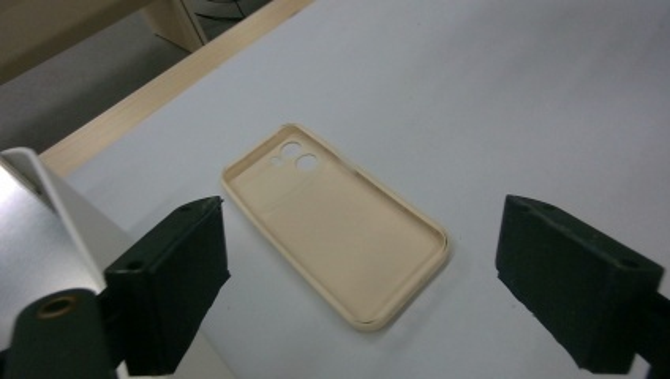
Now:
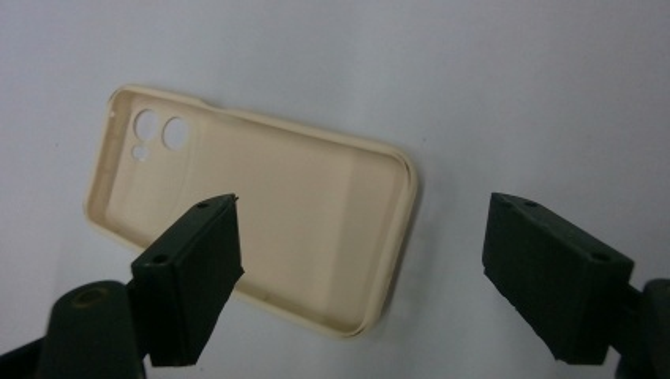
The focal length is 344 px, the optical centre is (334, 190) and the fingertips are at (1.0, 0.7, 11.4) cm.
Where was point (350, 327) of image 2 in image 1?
[359, 320]
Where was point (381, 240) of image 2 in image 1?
[407, 279]
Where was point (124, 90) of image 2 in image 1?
[293, 126]
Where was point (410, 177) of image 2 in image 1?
[444, 249]
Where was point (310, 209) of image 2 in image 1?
[368, 241]
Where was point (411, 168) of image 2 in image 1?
[448, 245]
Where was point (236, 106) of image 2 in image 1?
[356, 165]
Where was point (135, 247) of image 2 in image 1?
[243, 208]
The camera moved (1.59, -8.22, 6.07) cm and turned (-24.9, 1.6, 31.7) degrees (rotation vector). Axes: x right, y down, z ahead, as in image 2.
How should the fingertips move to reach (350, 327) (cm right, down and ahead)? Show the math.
In image 1: (359, 320)
Lens distortion: small
With the camera's turn undone = (359, 320) rotated by (24.9, -1.6, -31.7) degrees = (370, 144)
Disparity in y = 144 - 327 = -183 px
Pixels from centre = 144 - 190 = -46 px
Depth = (focal length × move down - pixels from centre × move ahead) / disparity = (344 × (-8.22) - (-46) × 6.07) / (-183) = (-2827.68 - (-279.22)) / (-183) = -2548.46 / (-183) = 13.9 cm
Right of the camera = (x - centre x) × depth / focal length = (350 - 334) × 13.9 / 344 = 0.6 cm
Down from the camera = (y - centre y) × depth / focal length = (327 - 190) × 13.9 / 344 = 5.5 cm
Offset = (right, down, depth) - fingertips = (0.6, 5.5, 13.9) - (1.0, 0.7, 11.4) = (-0.4, 4.8, 2.5) cm
Would closing now pinch that exact spot? no
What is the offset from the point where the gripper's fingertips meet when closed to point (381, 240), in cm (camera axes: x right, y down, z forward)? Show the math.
In image 1: (407, 279)
Lens distortion: small
With the camera's turn undone = (407, 279) rotated by (24.9, -1.6, -31.7) degrees = (393, 85)
Disparity in y = 85 - 240 = -155 px
Pixels from centre = 85 - 190 = -105 px
Depth = (focal length × move down - pixels from centre × move ahead) / disparity = (344 × (-8.22) - (-105) × 6.07) / (-155) = (-2827.68 - (-637.35)) / (-155) = -2190.33 / (-155) = 14.1 cm
Right of the camera = (x - centre x) × depth / focal length = (381 - 334) × 14.1 / 344 = 1.9 cm
Down from the camera = (y - centre y) × depth / focal length = (240 - 190) × 14.1 / 344 = 2.0 cm
Offset = (right, down, depth) - fingertips = (1.9, 2.0, 14.1) - (1.0, 0.7, 11.4) = (0.9, 1.3, 2.7) cm
Would closing now pinch that exact spot? no
